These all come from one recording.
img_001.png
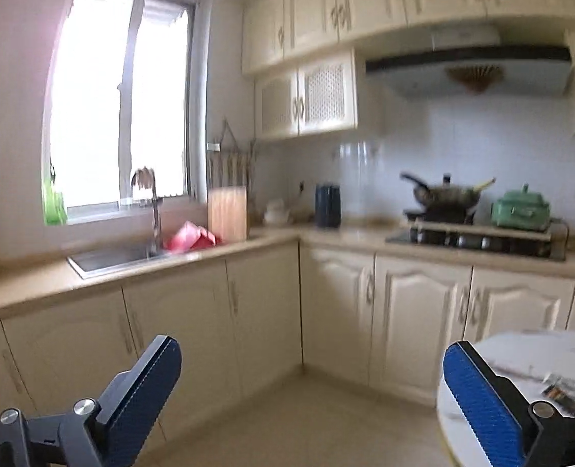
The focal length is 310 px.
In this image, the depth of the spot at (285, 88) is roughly 1.77 m.
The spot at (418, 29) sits 1.11 m from the camera.
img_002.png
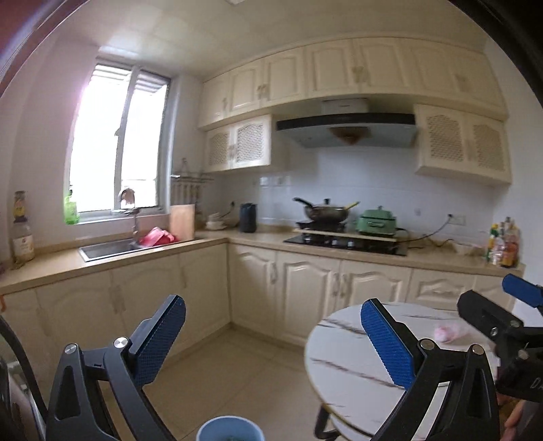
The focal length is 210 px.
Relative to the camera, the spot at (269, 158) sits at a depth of 1.64 m.
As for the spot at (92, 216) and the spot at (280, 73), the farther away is the spot at (280, 73).
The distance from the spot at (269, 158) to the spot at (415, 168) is 1.16 m.
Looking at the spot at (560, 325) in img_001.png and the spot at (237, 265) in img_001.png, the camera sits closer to the spot at (560, 325) in img_001.png.
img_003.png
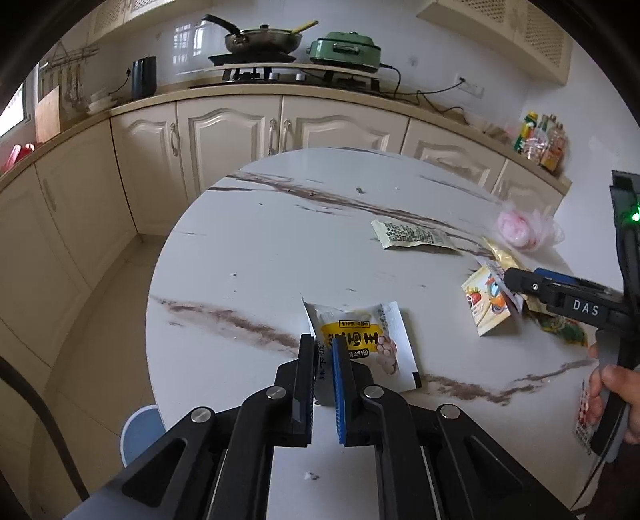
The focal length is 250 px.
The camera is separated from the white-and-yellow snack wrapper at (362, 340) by 0.14 m.
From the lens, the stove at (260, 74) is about 0.72 m away.
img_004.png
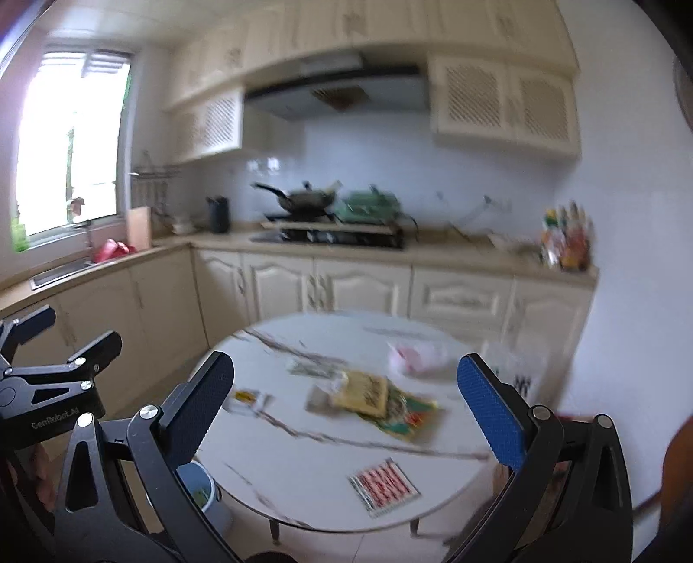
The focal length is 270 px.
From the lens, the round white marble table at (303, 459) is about 0.28 m away.
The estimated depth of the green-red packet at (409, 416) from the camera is 0.35 m.
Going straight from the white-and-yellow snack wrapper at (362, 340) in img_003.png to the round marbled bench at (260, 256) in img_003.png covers 0.10 m.
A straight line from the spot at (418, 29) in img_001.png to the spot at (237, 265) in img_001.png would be 1.33 m long.
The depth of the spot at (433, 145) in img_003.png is 0.68 m.
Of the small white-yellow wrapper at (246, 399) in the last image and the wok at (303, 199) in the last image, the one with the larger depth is the wok.
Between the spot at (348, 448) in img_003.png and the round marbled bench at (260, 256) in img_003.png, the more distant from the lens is the round marbled bench at (260, 256) in img_003.png.
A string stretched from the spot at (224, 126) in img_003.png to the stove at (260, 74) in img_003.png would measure 0.30 m.
